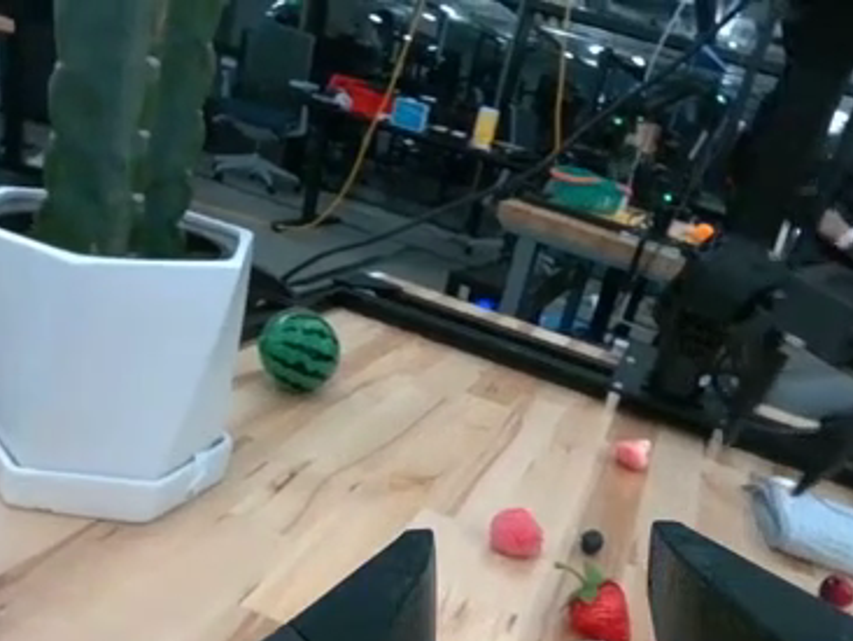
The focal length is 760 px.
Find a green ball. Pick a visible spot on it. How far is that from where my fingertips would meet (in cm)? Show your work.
Where the fingertips would meet: at (539, 558), depth ≈ 11.0 cm
Green ball: at (299, 339), depth ≈ 57.0 cm
Ahead = object depth - fingertip depth = 57.0 - 11.0 = 46.0 cm
Right of the fingertips ≈ -13.9 cm
Down from the fingertips ≈ -8.5 cm
Total distance = √(ahead² + right² + down²) = √(46.0² + (-13.9)² + (-8.5)²) = 48.8 cm
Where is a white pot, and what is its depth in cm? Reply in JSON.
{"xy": [101, 336], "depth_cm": 34.0}
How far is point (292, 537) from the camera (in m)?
0.42
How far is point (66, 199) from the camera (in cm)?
35.3
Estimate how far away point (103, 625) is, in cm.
32.3
